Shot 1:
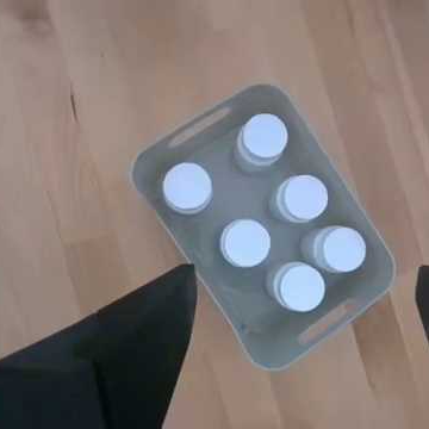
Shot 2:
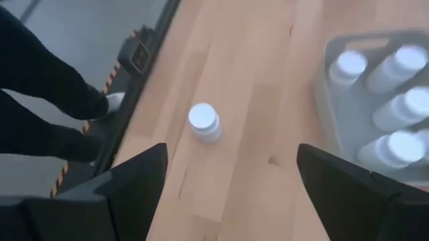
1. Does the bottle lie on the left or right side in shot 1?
right
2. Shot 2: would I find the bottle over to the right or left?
right
